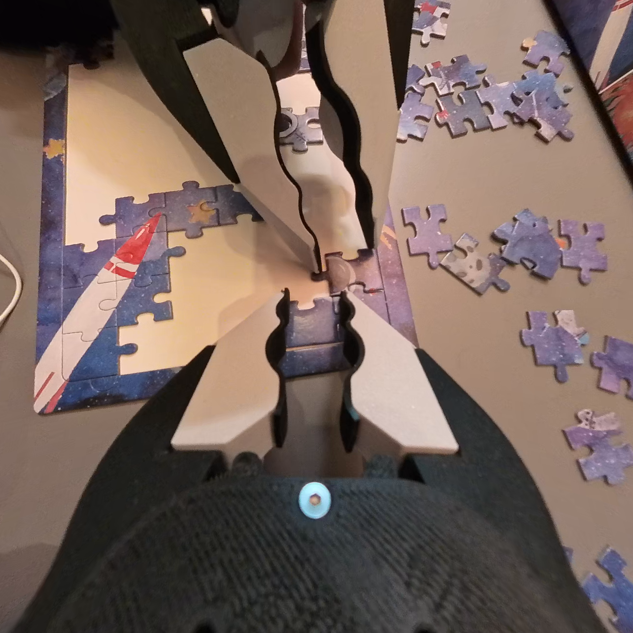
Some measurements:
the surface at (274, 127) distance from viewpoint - 10cm
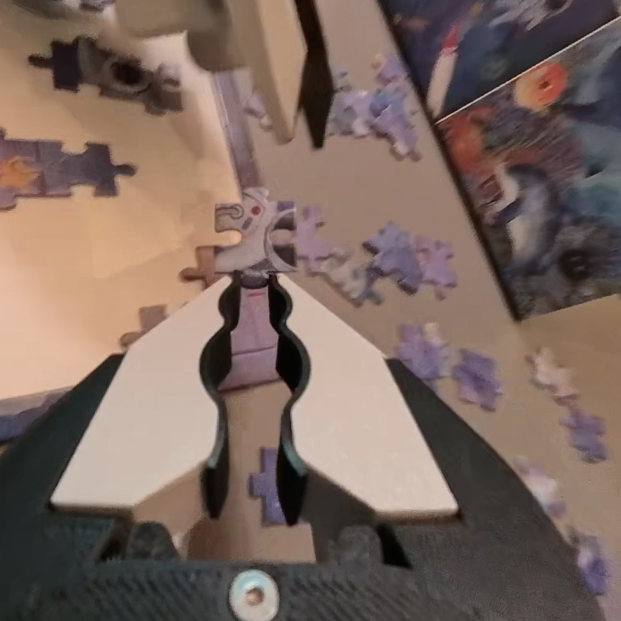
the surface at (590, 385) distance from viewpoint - 32cm
